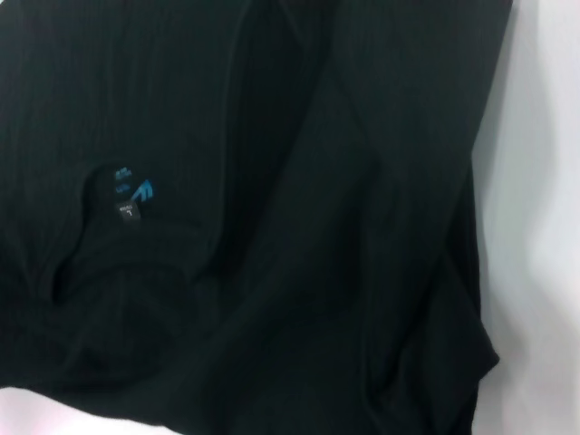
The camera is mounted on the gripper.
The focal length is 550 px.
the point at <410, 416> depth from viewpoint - 28.1 cm.
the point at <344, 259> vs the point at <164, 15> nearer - The point at <344, 259>.
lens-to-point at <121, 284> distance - 36.3 cm.
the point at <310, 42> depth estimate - 31.6 cm.
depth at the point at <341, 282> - 30.1 cm.
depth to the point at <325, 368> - 30.1 cm.
